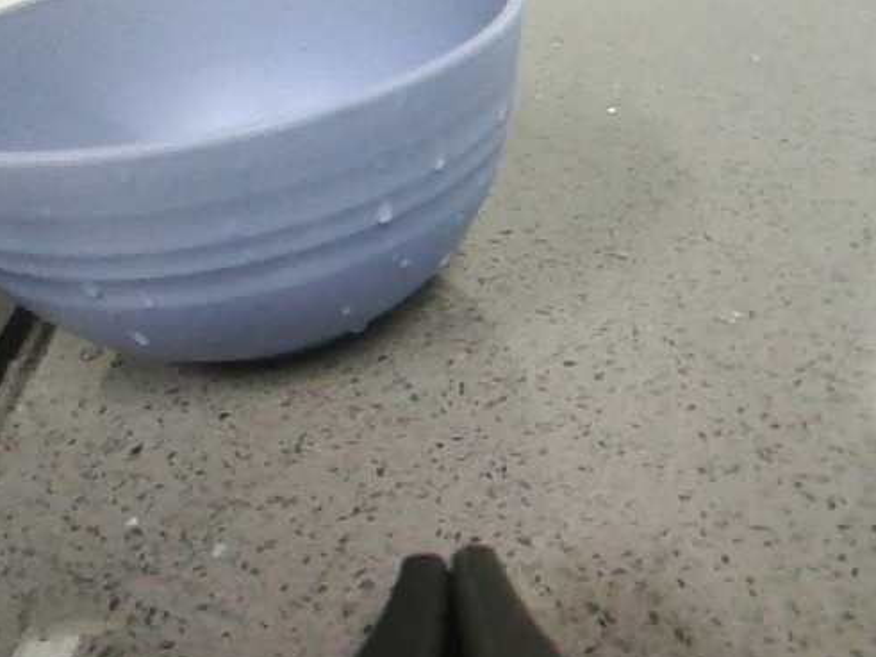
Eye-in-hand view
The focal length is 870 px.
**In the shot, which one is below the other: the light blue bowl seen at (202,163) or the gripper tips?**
In the shot, the gripper tips are below the light blue bowl seen at (202,163).

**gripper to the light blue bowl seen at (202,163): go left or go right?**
The answer is left.

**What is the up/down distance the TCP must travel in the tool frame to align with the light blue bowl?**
That's 0.053 m up, gripper frame.

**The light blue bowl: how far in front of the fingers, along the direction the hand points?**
0.054 m in the pointing direction.

